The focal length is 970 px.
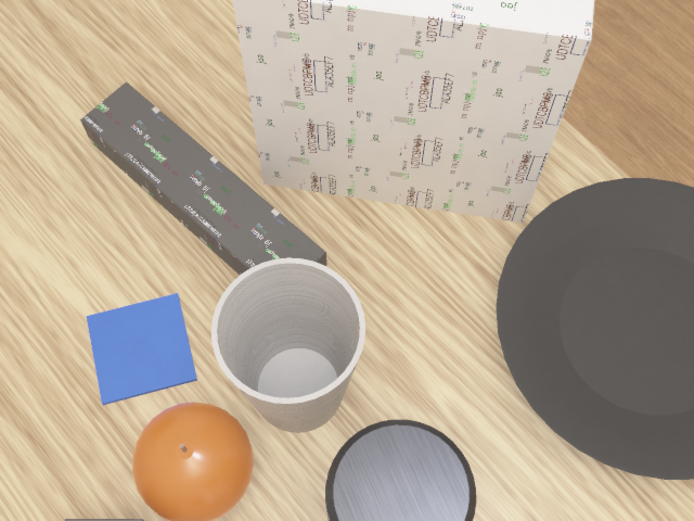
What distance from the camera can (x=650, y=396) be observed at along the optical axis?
597 millimetres

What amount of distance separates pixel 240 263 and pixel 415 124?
0.142 m

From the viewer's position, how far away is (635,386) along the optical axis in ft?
1.968

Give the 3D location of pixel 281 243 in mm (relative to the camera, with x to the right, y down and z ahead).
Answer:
(-41, -11, 609)

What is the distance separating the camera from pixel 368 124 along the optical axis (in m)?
0.568

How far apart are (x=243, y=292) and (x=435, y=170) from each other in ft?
0.512

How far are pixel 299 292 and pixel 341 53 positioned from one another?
134 millimetres

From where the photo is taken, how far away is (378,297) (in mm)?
628

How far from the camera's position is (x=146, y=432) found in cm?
54.0

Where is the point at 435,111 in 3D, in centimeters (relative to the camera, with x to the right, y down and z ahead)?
(5.0, -8.4, 54.4)

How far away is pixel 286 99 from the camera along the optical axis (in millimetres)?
558

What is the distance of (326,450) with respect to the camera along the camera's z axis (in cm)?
58.8

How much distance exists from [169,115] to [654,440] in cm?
38.8

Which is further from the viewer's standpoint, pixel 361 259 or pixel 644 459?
pixel 361 259

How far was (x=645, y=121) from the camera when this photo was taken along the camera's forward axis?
1.598 m

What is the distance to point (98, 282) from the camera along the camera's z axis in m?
0.633

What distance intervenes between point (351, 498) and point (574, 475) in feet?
0.579

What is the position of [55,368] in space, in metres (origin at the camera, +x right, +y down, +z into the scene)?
(-0.183, 0.068, 0.609)

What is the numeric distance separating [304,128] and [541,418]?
22.4 centimetres

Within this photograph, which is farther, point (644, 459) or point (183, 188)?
point (183, 188)
